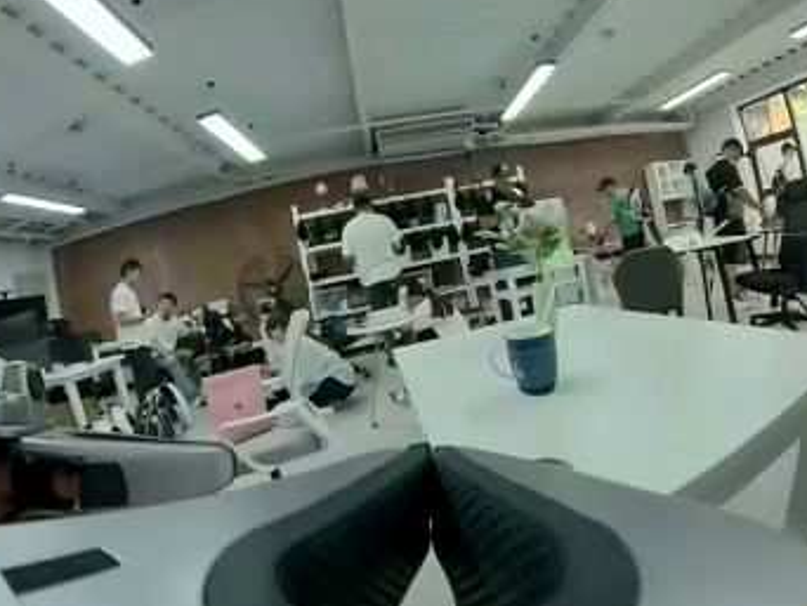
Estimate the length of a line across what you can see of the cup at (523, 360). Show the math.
Physical span ≈ 11.7 cm
Endpoints: (523, 326), (523, 390)
Span in pixels = 390 − 326 = 64 px
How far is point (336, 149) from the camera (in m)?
5.346
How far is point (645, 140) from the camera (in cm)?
588.0
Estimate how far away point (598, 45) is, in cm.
392.3
